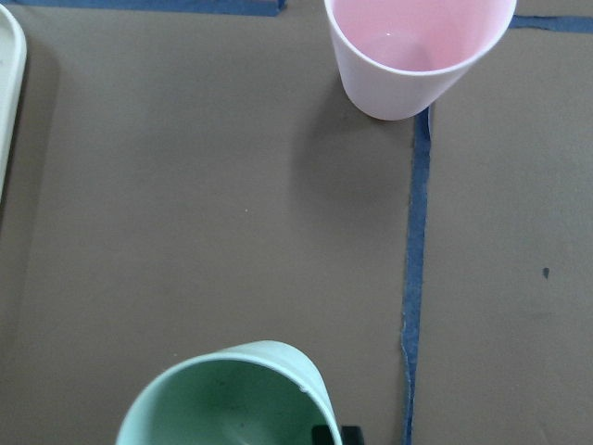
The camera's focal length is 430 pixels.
1. Camera distance of point <147, 247>?
0.252 metres
2. Where along the depth axis is point <52, 146>, counting from the camera?
0.262 metres
3. Find the depth of point <531, 194>.
0.241 metres
4. Tell me how far into the scene point <485, 88> sits, measured from the camera.
0.248 metres
5. Give me the range from the camera to point <116, 18>.
0.268 metres
6. Can you tell if point <371, 143> is more than 0.5 metres away from the camera?
no
